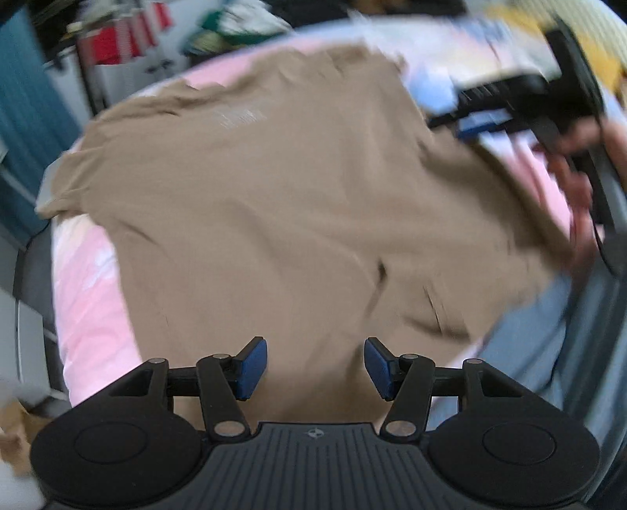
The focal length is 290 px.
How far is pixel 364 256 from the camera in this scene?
259mm

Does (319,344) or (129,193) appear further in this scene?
(129,193)

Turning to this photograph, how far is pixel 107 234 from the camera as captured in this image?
0.951 ft

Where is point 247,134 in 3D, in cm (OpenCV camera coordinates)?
(-9.2, -18.9, 35.7)

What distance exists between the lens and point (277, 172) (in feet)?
1.045

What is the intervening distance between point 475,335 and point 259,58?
64.3 centimetres

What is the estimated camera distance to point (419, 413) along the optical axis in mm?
66

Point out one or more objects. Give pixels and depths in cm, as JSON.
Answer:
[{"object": "tan T-shirt", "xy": [274, 204], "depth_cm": 29.4}]

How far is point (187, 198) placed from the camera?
30.4cm

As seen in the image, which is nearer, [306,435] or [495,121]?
[306,435]

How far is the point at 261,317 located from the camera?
0.236m

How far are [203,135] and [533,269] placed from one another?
1.464 feet

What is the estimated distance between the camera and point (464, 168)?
0.319m

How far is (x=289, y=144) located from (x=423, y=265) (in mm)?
221

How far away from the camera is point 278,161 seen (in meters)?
0.327

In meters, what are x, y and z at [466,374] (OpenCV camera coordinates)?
(0.050, 0.033, 0.084)

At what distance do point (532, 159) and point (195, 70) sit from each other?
67.2cm

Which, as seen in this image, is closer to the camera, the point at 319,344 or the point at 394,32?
the point at 319,344
